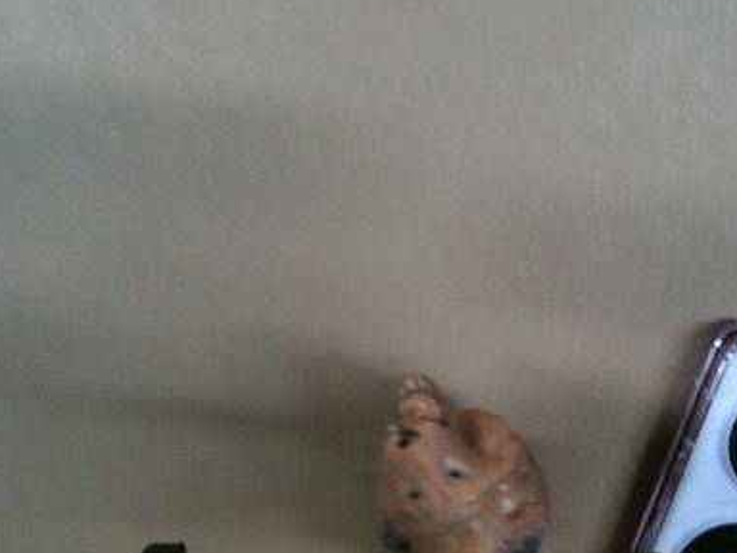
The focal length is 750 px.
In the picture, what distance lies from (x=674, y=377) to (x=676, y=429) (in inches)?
0.57

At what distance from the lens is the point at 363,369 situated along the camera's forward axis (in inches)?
7.52

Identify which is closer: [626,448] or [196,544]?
[626,448]

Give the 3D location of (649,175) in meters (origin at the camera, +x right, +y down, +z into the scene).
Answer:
(0.067, -0.024, 0.173)

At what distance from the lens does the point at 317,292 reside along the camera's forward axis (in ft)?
0.619

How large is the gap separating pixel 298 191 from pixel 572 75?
7.0cm

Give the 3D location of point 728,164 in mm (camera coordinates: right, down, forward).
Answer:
(86, -27, 170)

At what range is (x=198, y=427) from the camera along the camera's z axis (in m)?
0.200

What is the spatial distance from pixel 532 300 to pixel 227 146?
0.271ft

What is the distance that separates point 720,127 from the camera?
16.9 centimetres

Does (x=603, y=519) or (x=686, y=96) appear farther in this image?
(x=603, y=519)

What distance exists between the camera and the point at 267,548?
0.204m

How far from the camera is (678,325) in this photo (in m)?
0.179

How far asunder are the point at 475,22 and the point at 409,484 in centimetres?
10.6

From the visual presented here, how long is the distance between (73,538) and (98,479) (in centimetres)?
2.0

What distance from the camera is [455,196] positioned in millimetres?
180

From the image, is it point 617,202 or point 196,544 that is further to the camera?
point 196,544

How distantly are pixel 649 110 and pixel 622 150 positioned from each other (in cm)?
1.1

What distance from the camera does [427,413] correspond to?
136 millimetres

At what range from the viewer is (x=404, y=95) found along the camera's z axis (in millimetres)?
177

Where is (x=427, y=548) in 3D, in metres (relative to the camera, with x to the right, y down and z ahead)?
(0.010, 0.048, 0.130)
